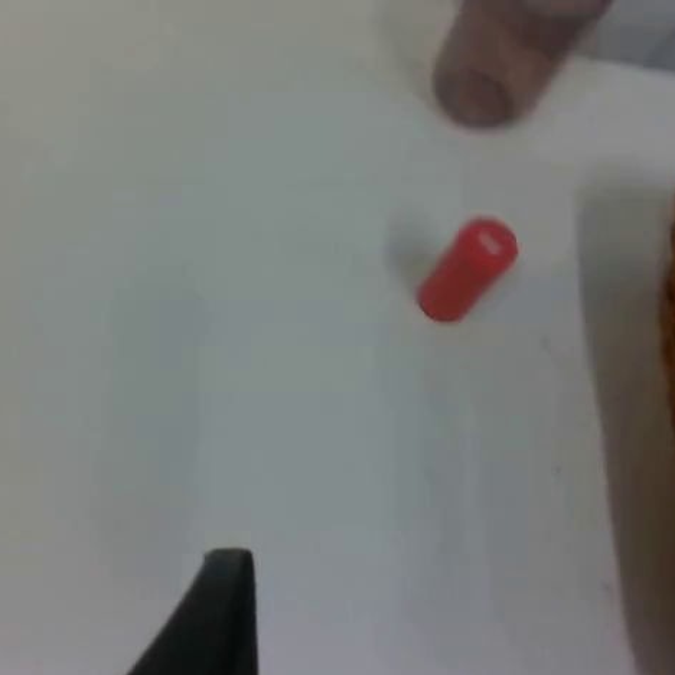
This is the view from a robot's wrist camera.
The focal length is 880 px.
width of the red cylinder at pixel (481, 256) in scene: 0.027 m
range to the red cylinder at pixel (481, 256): 0.423 m
